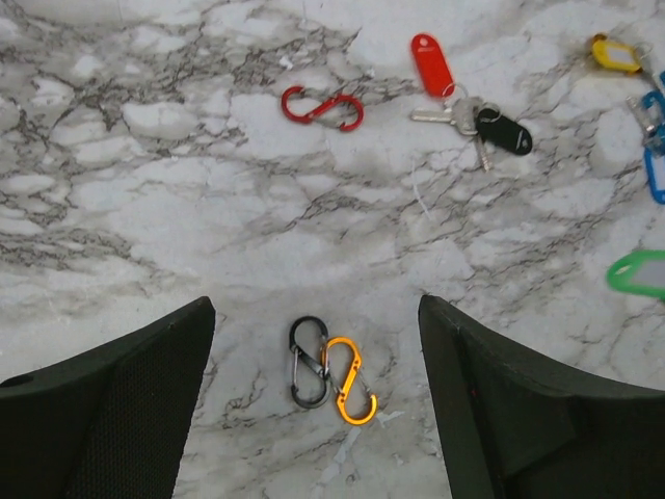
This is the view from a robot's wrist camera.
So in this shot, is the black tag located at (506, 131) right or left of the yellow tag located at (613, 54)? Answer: left
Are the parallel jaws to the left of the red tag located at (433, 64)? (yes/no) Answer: yes
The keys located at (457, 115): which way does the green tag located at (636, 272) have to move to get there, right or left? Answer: left
